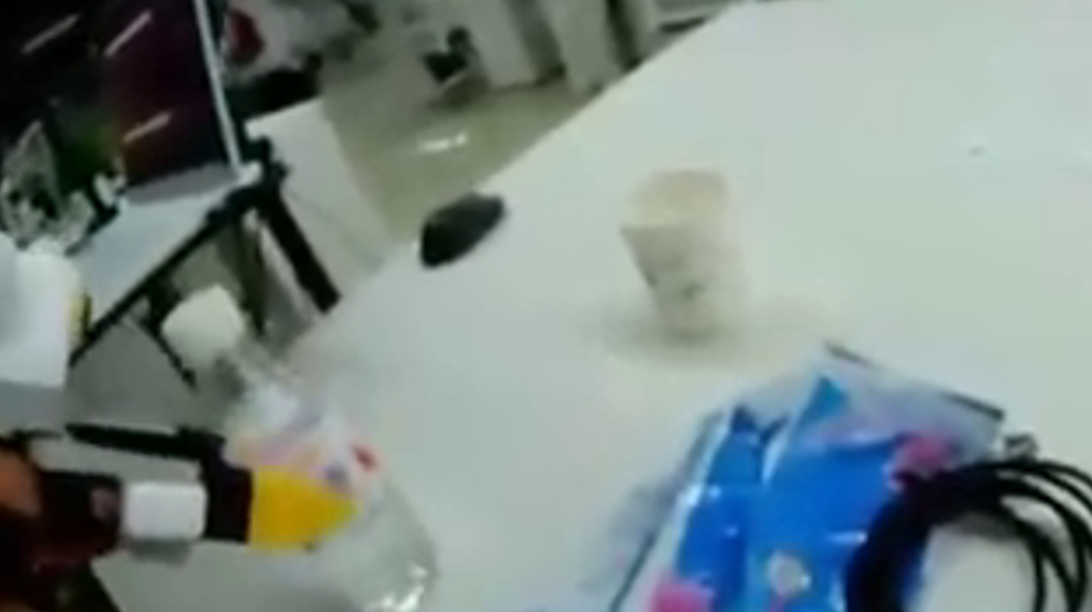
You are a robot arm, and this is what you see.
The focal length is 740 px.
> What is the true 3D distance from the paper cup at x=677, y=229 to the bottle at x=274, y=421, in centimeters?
approximately 22.3 cm
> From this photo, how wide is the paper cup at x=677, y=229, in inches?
approximately 2.1 in
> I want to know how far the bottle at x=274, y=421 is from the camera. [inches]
approximately 10.7 in
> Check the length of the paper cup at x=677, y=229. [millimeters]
approximately 98 mm
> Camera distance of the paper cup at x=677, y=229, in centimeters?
approximately 38.8 cm
